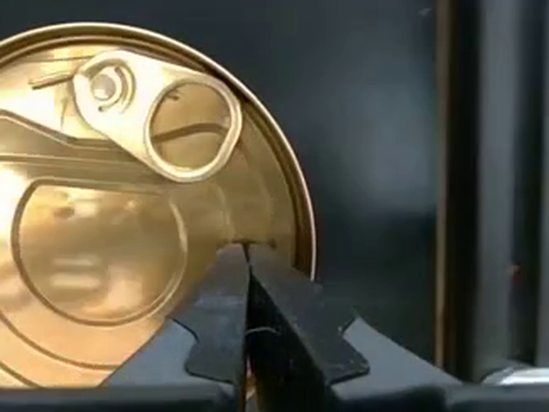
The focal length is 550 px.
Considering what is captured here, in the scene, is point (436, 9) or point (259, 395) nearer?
point (259, 395)

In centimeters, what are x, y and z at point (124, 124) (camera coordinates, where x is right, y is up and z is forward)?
(-2.6, 1.4, 9.4)

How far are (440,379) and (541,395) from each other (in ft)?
0.09

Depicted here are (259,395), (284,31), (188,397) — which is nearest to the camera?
(188,397)

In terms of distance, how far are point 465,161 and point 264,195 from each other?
0.05m

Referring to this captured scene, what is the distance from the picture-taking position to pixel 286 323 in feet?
0.25

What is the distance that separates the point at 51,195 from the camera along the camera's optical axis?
9.8 cm

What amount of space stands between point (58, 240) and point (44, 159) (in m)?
0.02

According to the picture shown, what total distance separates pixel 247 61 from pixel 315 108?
18mm

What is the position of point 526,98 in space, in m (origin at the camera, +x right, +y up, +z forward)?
(0.050, 0.022, 0.117)

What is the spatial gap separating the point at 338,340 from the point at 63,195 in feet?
0.19

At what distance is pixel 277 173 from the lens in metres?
0.10

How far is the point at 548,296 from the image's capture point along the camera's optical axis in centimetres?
12.7

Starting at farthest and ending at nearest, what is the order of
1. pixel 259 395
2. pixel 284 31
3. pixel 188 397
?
pixel 284 31, pixel 259 395, pixel 188 397

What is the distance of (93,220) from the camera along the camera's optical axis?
0.10m

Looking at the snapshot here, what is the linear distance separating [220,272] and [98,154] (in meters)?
0.03

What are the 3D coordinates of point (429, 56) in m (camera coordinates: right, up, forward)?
(0.033, 0.032, 0.123)

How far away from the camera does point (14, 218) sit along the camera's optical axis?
0.325 ft

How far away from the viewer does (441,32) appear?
122mm

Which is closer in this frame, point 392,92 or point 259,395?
point 259,395

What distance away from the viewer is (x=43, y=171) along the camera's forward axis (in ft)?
0.32

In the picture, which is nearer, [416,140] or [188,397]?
[188,397]

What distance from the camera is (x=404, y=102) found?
0.12 metres
